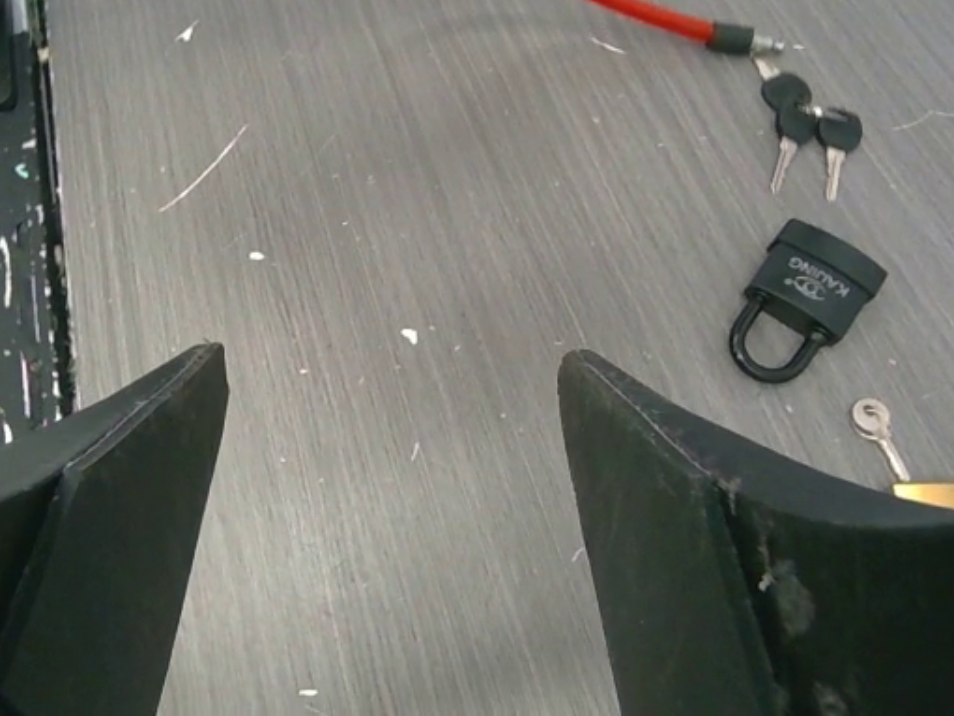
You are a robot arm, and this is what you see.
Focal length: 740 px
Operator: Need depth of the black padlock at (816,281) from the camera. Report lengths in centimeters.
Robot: 38.5
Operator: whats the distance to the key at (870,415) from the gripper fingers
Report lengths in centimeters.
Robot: 34.0
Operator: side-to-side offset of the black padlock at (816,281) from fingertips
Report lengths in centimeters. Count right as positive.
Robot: +22.1
